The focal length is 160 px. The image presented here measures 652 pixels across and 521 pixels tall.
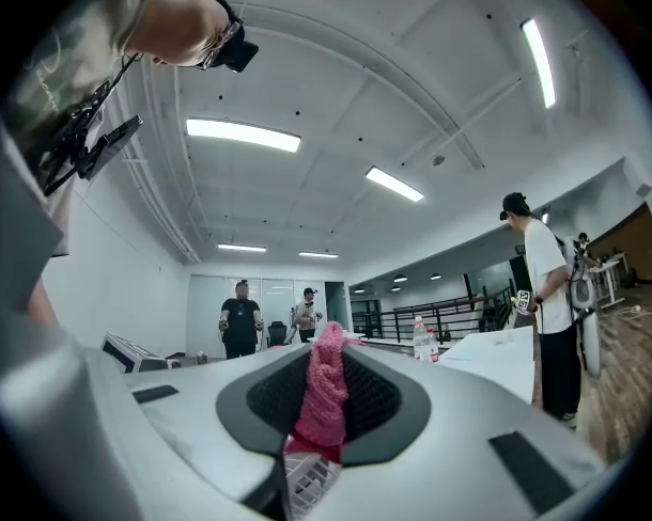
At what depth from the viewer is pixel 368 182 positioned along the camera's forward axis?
121.02 inches

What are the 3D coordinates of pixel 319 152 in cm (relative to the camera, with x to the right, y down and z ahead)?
(-12.0, -180.4, 237.1)

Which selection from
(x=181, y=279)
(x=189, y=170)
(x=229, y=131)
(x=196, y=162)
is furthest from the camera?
(x=181, y=279)

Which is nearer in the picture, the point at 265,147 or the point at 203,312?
the point at 265,147

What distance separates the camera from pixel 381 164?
2.63 metres

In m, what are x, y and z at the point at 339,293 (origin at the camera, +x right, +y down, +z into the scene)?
(0.479, 1.179, 5.704)

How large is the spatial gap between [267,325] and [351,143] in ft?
15.73

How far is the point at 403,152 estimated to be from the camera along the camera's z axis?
231.5 cm

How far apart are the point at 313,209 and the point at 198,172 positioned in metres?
2.65

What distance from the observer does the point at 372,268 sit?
484.1 cm

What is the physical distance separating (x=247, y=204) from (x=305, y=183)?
1.47m

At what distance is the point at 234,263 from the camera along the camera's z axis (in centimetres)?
449.7

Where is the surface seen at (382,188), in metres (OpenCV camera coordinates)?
(1.226, -1.583, 3.232)

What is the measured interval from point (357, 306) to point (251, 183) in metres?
5.30

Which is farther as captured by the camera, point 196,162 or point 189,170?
point 196,162

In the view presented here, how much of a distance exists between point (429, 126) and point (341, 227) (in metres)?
3.39

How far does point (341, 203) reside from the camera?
3727mm

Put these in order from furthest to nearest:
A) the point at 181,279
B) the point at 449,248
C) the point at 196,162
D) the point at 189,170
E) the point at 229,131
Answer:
the point at 181,279 > the point at 449,248 > the point at 196,162 > the point at 189,170 > the point at 229,131

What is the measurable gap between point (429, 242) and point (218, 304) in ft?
18.45

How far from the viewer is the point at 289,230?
14.893 feet

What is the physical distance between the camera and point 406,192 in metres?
2.21

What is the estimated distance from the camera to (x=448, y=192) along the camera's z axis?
279.3cm
